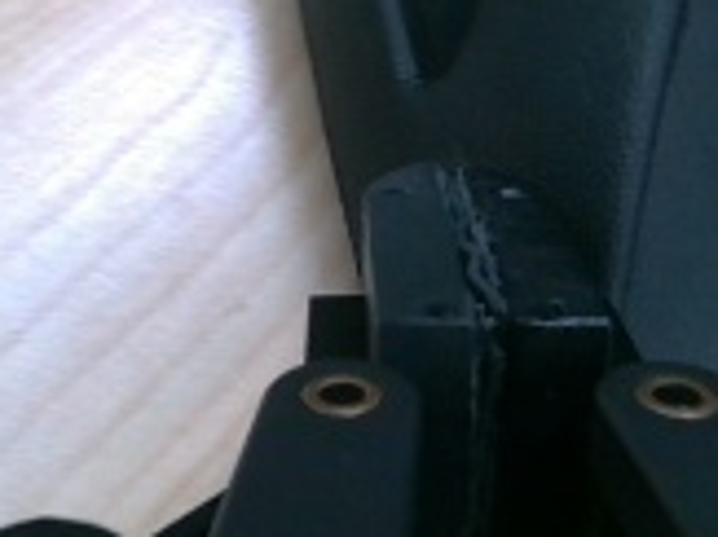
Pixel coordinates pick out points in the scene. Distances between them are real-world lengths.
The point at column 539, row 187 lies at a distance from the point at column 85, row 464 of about 6.8 cm.
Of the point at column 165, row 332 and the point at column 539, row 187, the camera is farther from the point at column 165, row 332.
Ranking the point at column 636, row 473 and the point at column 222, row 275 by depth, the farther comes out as the point at column 222, row 275.
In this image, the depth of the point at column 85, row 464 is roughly 12.3 cm.
